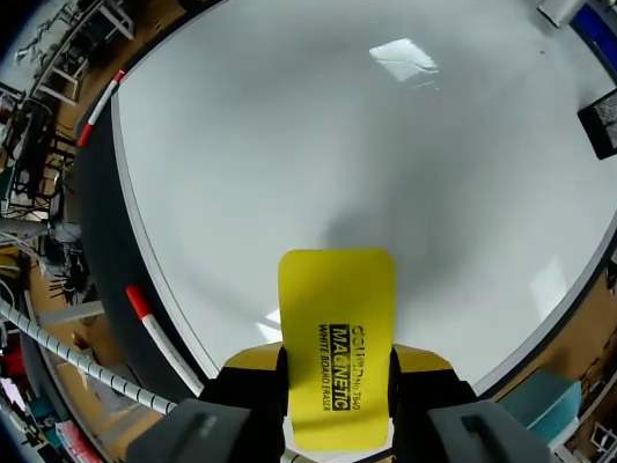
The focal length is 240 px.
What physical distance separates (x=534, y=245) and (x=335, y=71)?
0.784 feet

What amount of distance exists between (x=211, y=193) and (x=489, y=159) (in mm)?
238

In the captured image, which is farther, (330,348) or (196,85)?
(196,85)

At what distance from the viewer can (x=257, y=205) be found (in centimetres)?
18.7

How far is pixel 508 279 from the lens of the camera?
148mm

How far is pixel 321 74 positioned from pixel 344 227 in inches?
5.55

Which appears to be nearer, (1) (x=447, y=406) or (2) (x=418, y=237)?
(1) (x=447, y=406)

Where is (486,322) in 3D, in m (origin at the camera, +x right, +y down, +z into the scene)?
(0.143, 0.074, 0.149)

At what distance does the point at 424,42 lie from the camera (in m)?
0.175

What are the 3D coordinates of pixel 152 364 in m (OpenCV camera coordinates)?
(-0.182, 0.143, 0.203)

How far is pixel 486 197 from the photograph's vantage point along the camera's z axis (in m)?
0.157

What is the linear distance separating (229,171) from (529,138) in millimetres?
283

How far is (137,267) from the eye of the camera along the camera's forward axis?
21.0cm

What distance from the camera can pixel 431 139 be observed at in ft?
0.551

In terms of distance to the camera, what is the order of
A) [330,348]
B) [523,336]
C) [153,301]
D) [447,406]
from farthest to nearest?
[153,301] → [523,336] → [330,348] → [447,406]

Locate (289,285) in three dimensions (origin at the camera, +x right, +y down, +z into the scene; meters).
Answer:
(-0.008, 0.022, 0.097)

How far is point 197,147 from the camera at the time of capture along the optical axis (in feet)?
0.664

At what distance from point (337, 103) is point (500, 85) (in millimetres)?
178

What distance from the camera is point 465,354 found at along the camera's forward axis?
15.0 cm

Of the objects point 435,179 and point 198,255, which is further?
point 198,255

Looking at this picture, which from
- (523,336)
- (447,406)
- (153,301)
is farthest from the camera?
(153,301)

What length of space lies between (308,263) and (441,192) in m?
0.128

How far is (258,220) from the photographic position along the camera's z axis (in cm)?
18.6
